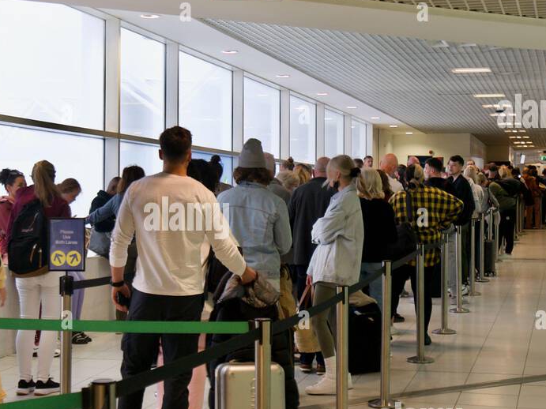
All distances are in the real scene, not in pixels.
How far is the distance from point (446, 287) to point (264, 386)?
6245 mm

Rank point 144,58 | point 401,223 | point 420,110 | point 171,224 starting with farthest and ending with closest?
point 420,110
point 144,58
point 401,223
point 171,224

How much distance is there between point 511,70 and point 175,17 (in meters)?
6.34

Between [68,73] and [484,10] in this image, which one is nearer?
[484,10]

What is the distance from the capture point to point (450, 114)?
24575mm

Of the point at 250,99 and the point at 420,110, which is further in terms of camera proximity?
the point at 420,110

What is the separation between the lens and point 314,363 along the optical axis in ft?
26.1

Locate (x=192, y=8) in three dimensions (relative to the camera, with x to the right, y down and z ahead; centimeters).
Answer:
(-65, -158, 785)

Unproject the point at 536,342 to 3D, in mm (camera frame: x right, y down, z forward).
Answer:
(2446, 1292, 9231)

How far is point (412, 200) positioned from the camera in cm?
883

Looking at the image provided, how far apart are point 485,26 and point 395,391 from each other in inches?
128

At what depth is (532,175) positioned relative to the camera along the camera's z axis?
26965 millimetres

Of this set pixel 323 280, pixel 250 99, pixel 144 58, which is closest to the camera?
pixel 323 280

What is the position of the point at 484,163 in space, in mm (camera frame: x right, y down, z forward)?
(8531, -1620, 40282)

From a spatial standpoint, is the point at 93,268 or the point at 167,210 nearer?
the point at 167,210

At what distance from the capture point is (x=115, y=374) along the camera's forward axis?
7550 mm

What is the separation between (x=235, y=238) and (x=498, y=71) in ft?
35.6

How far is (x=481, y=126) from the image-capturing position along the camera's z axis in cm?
2955

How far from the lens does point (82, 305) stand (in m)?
9.82

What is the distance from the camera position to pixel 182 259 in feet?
15.6

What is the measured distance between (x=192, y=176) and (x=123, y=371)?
165 centimetres

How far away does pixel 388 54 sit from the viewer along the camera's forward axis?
13.9 meters

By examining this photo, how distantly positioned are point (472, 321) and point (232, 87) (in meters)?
8.11
